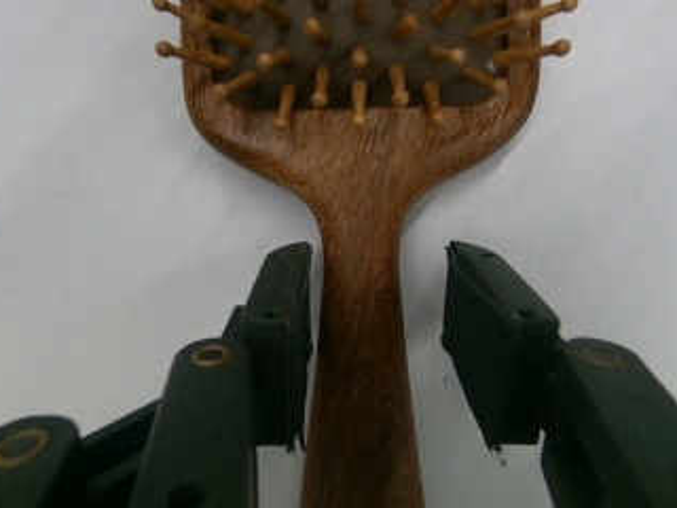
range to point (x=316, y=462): 0.085 m
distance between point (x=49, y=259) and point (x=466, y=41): 0.113 m
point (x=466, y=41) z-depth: 0.086 m
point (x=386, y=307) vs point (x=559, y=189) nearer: point (x=386, y=307)
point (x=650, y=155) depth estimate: 0.116 m
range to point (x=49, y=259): 0.120 m
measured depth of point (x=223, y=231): 0.119 m
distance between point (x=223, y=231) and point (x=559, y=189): 0.087 m
